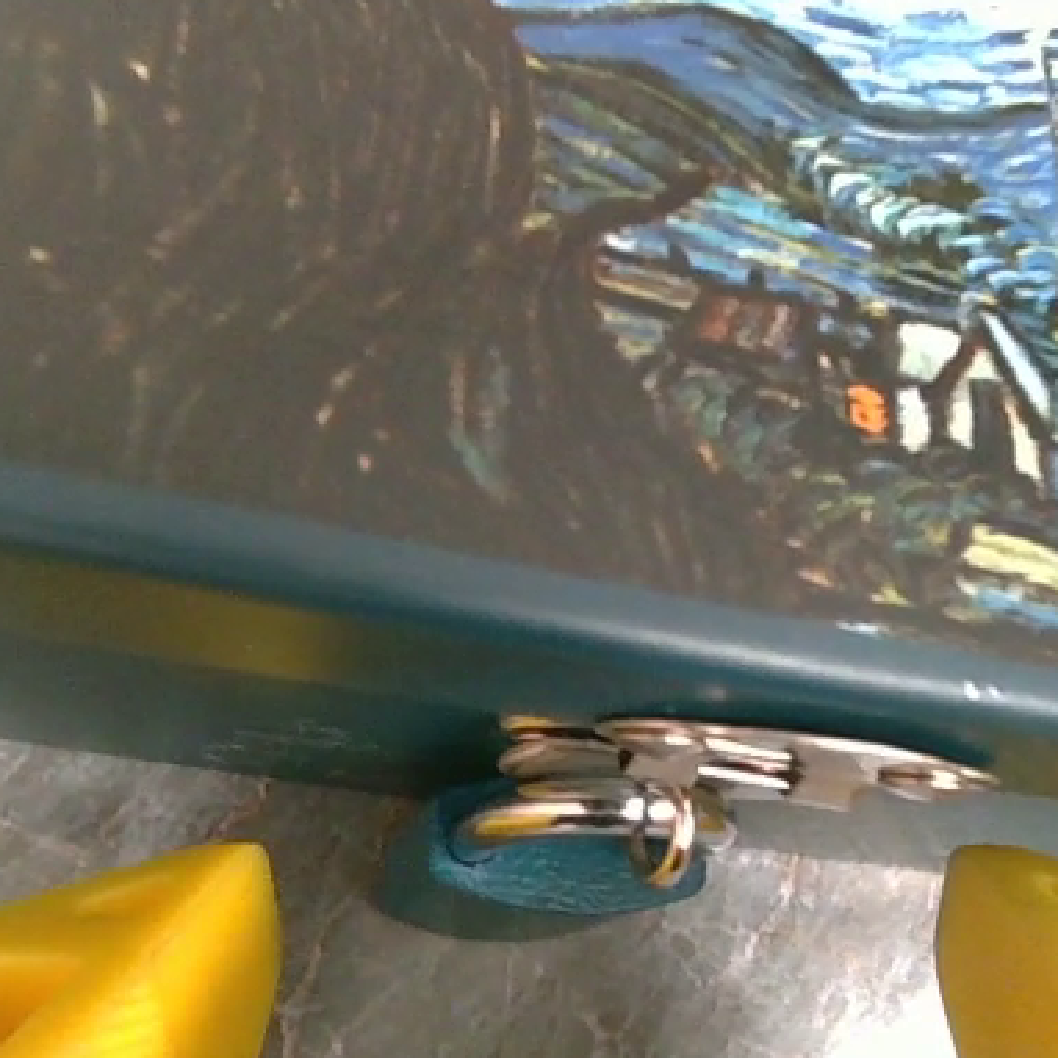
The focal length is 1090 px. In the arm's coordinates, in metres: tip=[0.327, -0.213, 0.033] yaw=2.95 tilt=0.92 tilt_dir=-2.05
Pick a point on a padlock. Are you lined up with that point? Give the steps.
Padlock: at (547, 846)
Where the gripper would land if it went straight down: (606, 896)
Error right in the picture: about -0.010 m
Error up in the picture: about 0.002 m
Picture right, in the arm's axes = (cos(yaw), sin(yaw)) = (cos(2.95), sin(2.95)) = (-0.982, 0.190)
Picture up, in the arm's axes = (-sin(yaw), cos(yaw)) = (-0.190, -0.982)
Move = error right * picture right + error up * picture up = -0.010 * (-0.982, 0.190) + 0.002 * (-0.190, -0.982) = (0.009, -0.004) m
Target = tip + move = (0.327, -0.213) + (0.009, -0.004) = (0.336, -0.217) m
Distance to move = sqrt(0.009^2 + (-0.004)^2) = 0.010 m
Lined up (within 0.02 m)? 0.010 < 0.02, so yes
